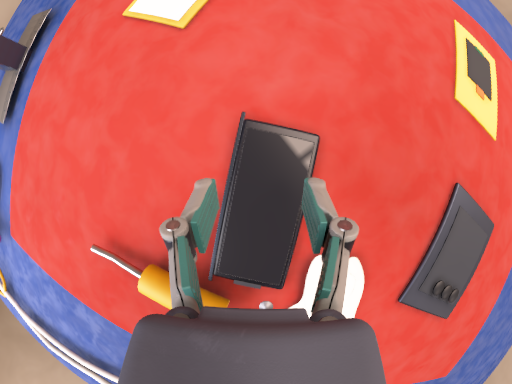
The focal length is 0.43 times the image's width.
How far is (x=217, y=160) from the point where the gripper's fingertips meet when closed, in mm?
89

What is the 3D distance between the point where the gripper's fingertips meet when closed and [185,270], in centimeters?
6.8

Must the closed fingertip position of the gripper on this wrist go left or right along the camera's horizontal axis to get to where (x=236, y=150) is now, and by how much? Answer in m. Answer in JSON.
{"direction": "left", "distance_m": 0.020}

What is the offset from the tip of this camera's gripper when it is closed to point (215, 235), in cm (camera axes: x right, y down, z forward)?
(-4.3, 3.6, 7.6)

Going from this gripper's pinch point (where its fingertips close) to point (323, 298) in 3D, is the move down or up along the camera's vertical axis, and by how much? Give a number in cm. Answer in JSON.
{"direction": "down", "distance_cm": 3.4}

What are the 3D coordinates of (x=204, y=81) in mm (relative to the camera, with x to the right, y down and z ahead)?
(-53, -114, 200)

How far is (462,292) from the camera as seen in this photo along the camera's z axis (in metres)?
0.200

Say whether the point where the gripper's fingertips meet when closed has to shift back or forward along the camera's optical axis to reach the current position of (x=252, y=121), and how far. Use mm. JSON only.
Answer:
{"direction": "forward", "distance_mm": 58}

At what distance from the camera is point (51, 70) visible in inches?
8.03

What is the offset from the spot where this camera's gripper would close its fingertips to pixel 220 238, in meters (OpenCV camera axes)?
(-0.037, 0.037, 0.069)

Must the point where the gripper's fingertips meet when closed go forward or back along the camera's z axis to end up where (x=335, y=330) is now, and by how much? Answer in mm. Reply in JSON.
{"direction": "back", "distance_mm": 90}

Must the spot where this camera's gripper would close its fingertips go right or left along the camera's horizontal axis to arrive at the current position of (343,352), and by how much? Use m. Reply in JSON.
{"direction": "right", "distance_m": 0.019}

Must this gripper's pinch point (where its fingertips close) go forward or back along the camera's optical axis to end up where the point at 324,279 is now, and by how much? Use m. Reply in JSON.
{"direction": "back", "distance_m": 0.061}

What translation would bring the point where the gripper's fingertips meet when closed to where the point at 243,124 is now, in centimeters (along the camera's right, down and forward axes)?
(-1.4, -7.0, 6.0)

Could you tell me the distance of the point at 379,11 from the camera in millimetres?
183

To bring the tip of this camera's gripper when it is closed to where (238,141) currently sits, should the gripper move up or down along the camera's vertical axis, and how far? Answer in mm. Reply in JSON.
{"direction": "up", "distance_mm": 53}

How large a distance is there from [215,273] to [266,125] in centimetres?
15.3

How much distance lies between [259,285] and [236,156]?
0.128 m

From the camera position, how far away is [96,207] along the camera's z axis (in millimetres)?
216
